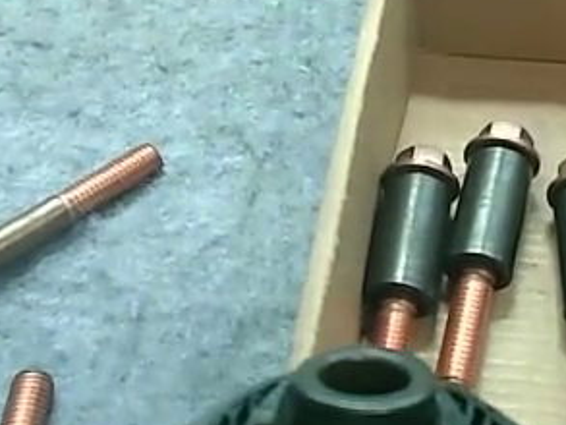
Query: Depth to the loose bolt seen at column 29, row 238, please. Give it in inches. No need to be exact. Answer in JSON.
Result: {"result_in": 9}
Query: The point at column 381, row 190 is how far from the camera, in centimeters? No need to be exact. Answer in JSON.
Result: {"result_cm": 22}
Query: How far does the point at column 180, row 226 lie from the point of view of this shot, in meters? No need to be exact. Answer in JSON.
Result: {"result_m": 0.25}
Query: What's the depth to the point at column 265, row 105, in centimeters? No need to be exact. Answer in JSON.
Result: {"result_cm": 27}
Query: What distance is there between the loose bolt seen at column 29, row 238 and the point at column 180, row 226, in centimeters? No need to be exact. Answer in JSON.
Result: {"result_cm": 4}
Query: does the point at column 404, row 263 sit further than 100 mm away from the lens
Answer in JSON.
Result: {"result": true}
